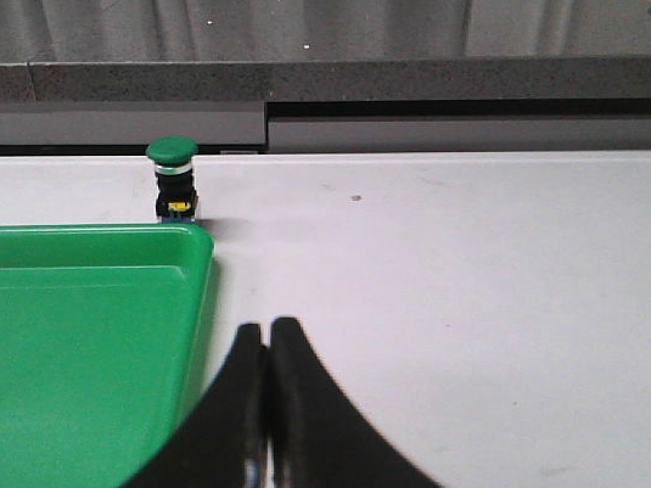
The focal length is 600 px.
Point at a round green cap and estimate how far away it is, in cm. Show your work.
Location: (174, 150)
Endpoints: (147, 150), (196, 150)
Apparent size = 196 - 147 = 49 px
Physical size ≈ 3.6 cm
Distance = focal length * physical size / apparent size = 600 * 3.6 / 49 = 44.1 cm
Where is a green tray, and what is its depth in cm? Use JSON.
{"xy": [39, 347], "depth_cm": 37.2}
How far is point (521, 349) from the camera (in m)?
0.359
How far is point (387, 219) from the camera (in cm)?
49.1
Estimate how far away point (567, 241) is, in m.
0.457
